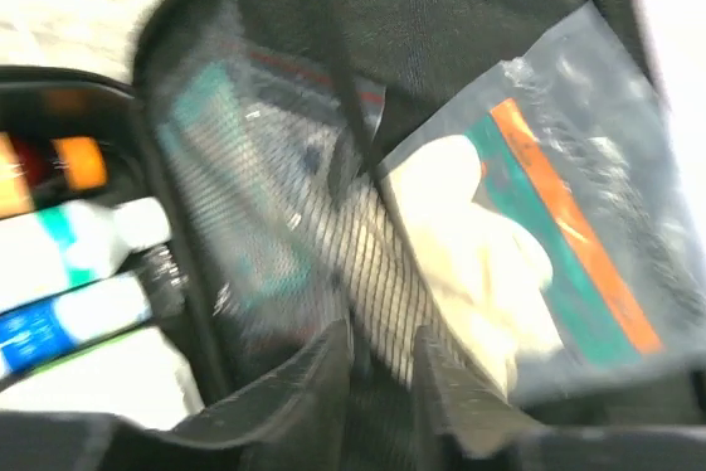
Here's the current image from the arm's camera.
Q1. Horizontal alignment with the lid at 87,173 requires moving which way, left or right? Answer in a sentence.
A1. To grasp the lid at 87,173, the jaws have to slide left.

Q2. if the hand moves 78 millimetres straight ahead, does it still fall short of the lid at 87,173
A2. yep

